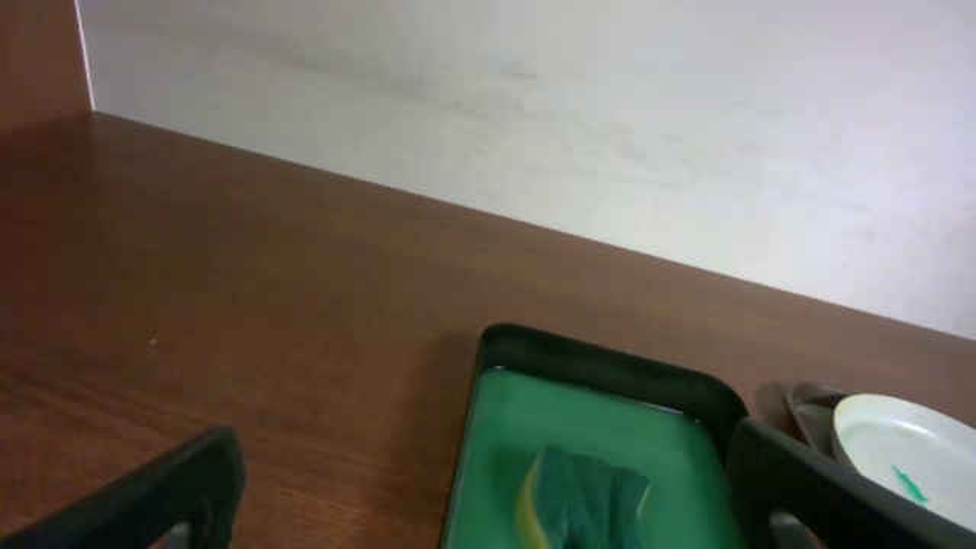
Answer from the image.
Relative to the hand, does the green sponge at [581, 496] fall on the left or right? Reply in plain English. Answer: That's right.
Tell me how far into the scene the green sponge at [581, 496] sits, measured from the camera. Reply in plain English. Answer: Somewhere near 258 mm.
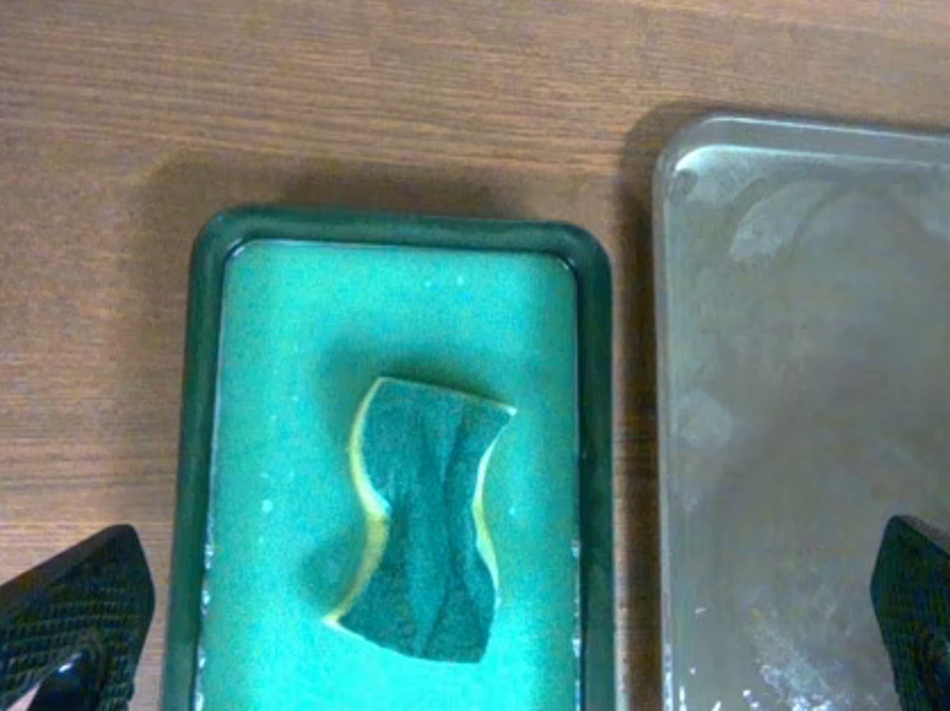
Relative to the hand, does the green sponge at [417, 607] fall on the left or right? Reply in plain English. Answer: That's left.
Tell me how far into the scene the green sponge at [417, 607] sits, measured from the camera. Reply in plain English. Answer: Somewhere near 317 mm.
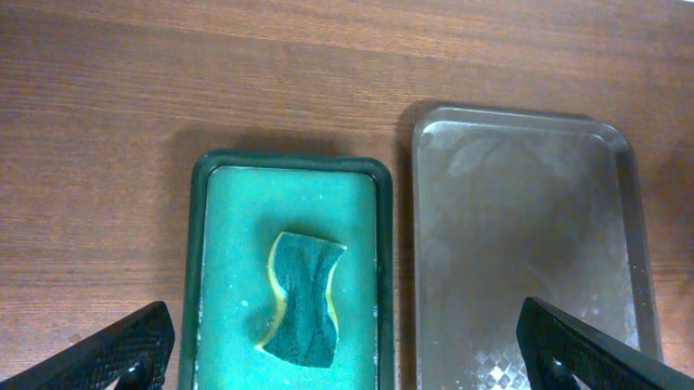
Relative to the hand, does the green sponge at [299, 340] fall on the left or right? Reply in plain English. Answer: That's left.
Tell me how far into the scene the green tray at [218, 158] sits, measured from the camera. Reply in plain English. Answer: Somewhere near 341 mm.
